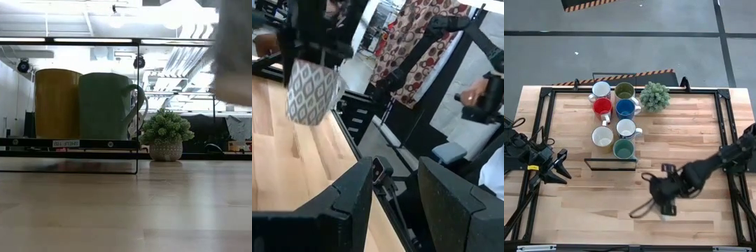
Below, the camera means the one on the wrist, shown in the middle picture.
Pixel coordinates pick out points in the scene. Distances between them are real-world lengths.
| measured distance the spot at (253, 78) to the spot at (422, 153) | 222.1 centimeters |
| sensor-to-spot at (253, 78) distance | 65.2 centimeters |
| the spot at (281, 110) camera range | 57.1 centimeters |
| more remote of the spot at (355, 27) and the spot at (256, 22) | the spot at (355, 27) |
